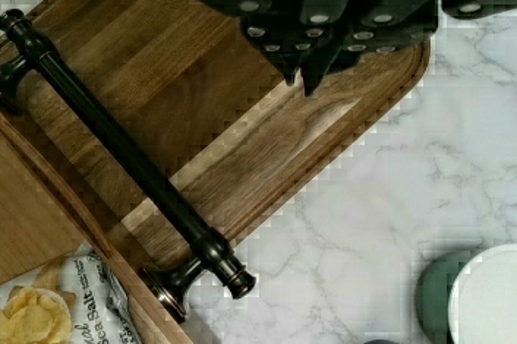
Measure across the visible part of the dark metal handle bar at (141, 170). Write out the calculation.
True size: about 31.0 cm
Edge pixels: (3, 13), (248, 291)
Apparent size = sqrt((248 - 3)^2 + (291 - 13)^2) = 371 px
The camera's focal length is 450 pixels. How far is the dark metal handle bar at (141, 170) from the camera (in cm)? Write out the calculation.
Depth = focal length * true size / apparent size = 450 * 31.0 / 371 = 37.6 cm
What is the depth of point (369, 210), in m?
0.43
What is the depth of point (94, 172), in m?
0.43
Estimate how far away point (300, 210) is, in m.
0.44
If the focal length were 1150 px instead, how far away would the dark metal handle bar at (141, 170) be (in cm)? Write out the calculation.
Depth = focal length * true size / apparent size = 1150 * 31.0 / 371 = 96.1 cm
